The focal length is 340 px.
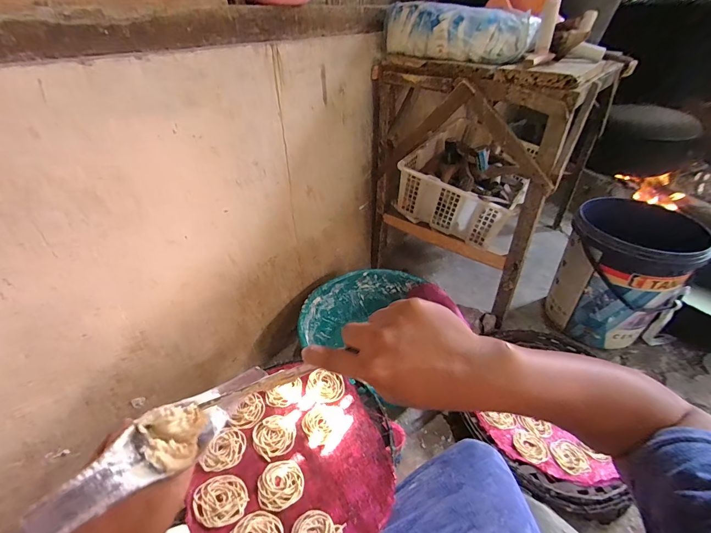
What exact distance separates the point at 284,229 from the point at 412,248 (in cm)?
65.7

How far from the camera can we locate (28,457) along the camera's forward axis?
0.58 m

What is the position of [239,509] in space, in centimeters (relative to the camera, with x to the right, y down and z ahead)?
(-17.2, 36.1, 50.7)

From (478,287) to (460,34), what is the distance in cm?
87.0

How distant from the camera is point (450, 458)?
2.169 ft

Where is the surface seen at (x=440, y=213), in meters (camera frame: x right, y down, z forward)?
(0.262, -0.163, 1.045)

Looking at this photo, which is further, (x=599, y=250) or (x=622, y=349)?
(x=622, y=349)

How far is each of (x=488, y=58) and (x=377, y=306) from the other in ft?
2.55

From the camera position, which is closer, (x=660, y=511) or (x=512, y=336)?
(x=660, y=511)

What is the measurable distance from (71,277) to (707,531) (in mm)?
764

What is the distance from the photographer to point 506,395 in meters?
0.27

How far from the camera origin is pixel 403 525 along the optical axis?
0.56 meters

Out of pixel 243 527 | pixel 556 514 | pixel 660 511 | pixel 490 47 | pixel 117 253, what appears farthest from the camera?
pixel 490 47

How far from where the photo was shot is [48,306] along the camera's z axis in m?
0.53

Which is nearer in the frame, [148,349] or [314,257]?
[148,349]

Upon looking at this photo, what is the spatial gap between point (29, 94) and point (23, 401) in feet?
1.51

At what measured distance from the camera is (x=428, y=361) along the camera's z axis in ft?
0.84

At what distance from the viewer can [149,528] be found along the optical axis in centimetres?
28.9

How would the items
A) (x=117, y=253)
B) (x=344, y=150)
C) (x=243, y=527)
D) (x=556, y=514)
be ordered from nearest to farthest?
(x=243, y=527)
(x=117, y=253)
(x=556, y=514)
(x=344, y=150)

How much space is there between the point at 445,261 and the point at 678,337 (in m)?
0.78

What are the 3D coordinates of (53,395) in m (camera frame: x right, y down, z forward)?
(-0.510, 0.219, 0.576)

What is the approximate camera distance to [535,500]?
0.68 meters

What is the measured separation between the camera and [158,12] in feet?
1.79
